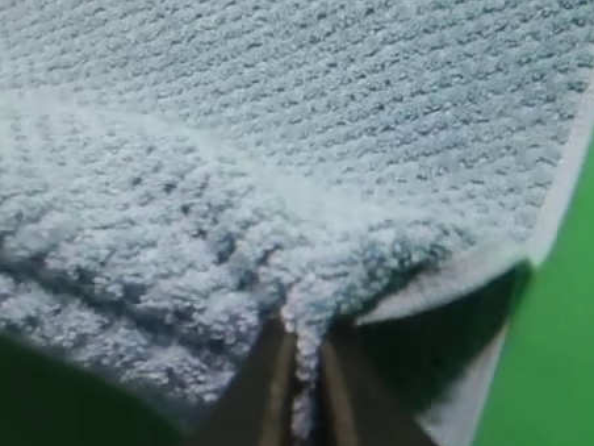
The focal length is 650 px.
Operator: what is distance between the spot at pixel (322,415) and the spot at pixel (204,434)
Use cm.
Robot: 2.3 cm
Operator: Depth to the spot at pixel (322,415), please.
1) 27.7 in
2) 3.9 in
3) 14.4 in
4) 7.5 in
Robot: 2
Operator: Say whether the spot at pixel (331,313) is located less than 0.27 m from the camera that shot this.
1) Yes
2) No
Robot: 1
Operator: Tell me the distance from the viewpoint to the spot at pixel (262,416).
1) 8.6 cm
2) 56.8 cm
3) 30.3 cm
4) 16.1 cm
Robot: 1
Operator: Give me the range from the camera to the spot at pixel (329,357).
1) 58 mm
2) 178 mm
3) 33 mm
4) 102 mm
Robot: 4
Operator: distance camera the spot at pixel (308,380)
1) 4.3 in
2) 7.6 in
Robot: 1
